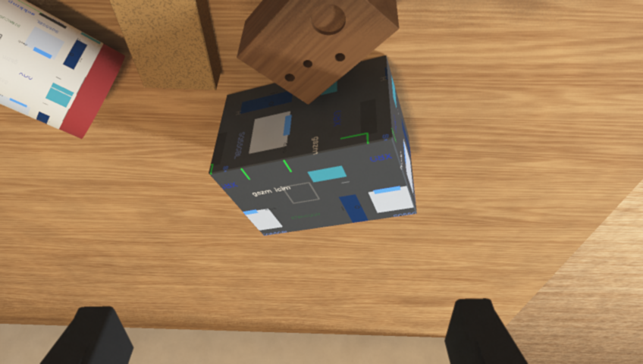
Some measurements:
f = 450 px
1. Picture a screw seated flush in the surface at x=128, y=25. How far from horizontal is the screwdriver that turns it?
90 deg
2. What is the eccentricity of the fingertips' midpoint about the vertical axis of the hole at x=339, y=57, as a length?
0.06 m
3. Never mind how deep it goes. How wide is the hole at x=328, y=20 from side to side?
0.02 m
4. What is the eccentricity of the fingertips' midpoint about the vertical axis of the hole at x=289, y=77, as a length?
0.07 m
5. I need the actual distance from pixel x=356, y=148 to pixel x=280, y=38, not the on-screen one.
0.08 m
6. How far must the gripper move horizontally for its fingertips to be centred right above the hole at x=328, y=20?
0.03 m
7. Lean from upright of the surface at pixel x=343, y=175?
90 deg
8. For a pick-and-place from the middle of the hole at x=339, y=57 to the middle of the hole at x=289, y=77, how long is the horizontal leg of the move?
0.04 m
